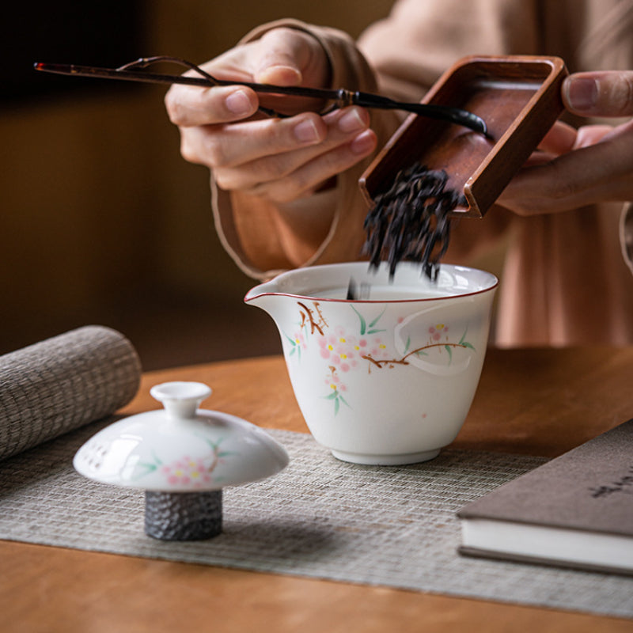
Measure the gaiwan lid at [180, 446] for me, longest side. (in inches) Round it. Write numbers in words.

Three inches

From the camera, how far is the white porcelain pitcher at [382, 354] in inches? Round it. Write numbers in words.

Twenty-two inches

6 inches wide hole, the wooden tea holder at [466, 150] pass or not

Yes

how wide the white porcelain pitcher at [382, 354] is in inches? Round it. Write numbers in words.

Four inches

